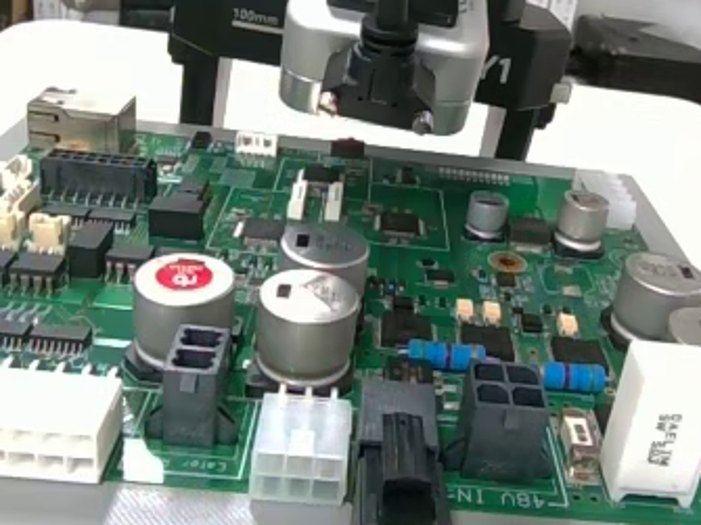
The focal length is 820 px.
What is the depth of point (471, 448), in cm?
12.5
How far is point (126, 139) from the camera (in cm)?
23.6
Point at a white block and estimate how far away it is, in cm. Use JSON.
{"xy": [662, 423], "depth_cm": 11.8}
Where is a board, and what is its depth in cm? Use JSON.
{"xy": [440, 199], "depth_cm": 22.8}
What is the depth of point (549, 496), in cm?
12.4
